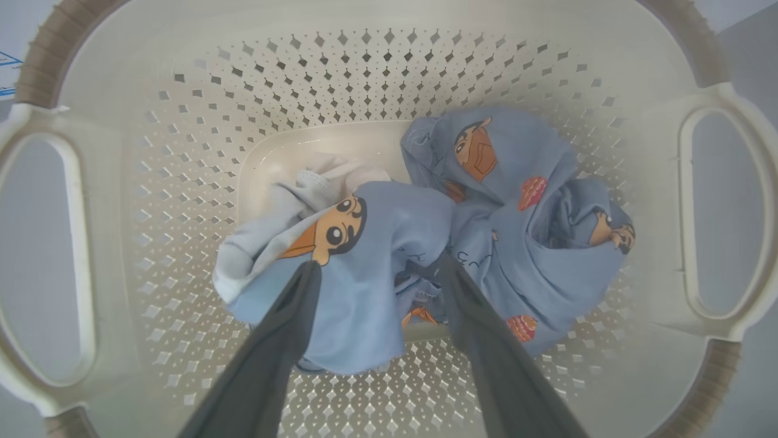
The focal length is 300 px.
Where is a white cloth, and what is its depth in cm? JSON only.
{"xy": [263, 238], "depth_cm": 14.1}
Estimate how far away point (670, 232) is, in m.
0.138
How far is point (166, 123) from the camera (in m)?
0.143
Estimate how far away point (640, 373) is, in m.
0.139
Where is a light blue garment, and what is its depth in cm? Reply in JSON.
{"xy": [527, 216], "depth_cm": 13.2}
